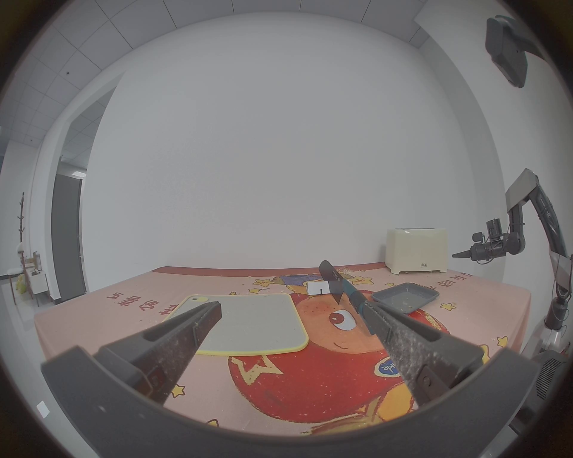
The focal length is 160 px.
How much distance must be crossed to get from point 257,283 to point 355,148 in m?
0.711

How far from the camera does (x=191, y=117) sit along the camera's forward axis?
2.010ft

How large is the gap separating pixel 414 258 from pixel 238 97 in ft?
3.445

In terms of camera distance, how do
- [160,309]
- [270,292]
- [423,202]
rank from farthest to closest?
[423,202] > [270,292] > [160,309]

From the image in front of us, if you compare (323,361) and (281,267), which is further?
(281,267)

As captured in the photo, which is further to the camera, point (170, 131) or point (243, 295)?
point (170, 131)

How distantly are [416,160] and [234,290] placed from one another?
41.43 inches

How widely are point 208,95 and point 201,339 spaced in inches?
39.78

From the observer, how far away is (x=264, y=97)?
24.75 inches

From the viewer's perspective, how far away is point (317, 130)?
641mm

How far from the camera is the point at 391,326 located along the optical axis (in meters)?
0.064

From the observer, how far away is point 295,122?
637 mm

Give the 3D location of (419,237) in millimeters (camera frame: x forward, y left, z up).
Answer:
(442, -466, -32)

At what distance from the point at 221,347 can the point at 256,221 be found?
494 mm

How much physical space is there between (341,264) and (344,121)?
68.8 centimetres

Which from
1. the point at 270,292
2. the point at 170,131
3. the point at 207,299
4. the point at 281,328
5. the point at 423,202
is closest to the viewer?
the point at 281,328

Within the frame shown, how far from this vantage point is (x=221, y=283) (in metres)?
0.448

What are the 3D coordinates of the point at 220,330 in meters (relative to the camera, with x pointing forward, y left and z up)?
(0.221, 0.111, -0.173)

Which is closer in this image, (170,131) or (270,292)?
(270,292)

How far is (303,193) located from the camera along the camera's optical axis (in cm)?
64.0

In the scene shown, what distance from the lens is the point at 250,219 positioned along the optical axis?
24.82 inches

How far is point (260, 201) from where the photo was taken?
0.632 metres

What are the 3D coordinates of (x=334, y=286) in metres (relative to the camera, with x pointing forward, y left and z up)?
(0.339, -0.113, -0.137)
